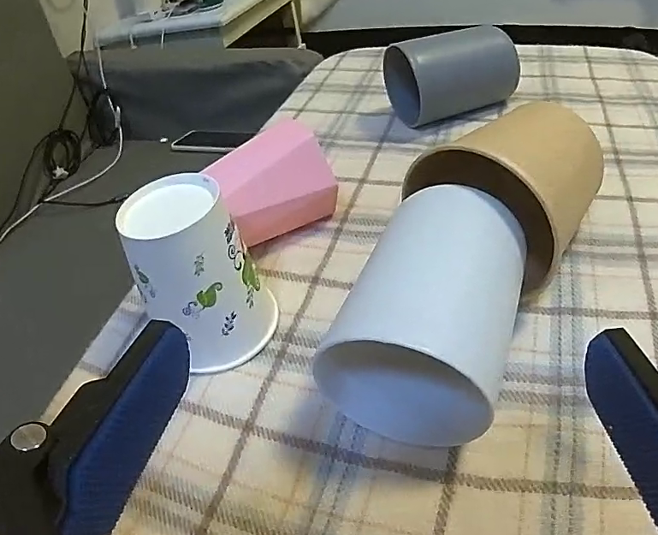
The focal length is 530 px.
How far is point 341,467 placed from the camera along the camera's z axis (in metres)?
0.212

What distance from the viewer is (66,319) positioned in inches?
24.31

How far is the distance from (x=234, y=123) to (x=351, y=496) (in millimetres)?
795

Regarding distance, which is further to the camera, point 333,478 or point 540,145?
point 540,145

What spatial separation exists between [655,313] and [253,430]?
0.204 meters

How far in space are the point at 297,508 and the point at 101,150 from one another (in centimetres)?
94.1

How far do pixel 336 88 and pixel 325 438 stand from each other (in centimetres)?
38.2

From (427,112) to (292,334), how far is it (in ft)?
0.708

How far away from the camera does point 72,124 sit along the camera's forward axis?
91.6 cm

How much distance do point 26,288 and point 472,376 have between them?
0.703 meters

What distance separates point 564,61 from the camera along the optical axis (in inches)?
18.82

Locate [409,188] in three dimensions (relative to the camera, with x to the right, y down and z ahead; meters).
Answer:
(0.041, -0.040, 0.263)

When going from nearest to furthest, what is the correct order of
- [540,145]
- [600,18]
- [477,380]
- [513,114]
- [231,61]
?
[477,380] → [540,145] → [513,114] → [231,61] → [600,18]

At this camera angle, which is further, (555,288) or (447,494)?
(555,288)

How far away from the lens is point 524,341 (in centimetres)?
24.2

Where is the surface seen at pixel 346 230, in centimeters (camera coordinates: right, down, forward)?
(1.1, -2.3, 33.3)

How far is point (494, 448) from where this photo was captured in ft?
0.669

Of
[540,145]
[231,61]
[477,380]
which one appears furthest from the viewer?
[231,61]

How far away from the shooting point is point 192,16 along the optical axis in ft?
3.434

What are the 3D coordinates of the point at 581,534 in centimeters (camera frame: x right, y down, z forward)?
(9.0, 10.5, 16.5)

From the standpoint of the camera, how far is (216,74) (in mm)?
854

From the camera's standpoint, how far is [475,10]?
1299mm

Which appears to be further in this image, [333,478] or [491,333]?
[333,478]
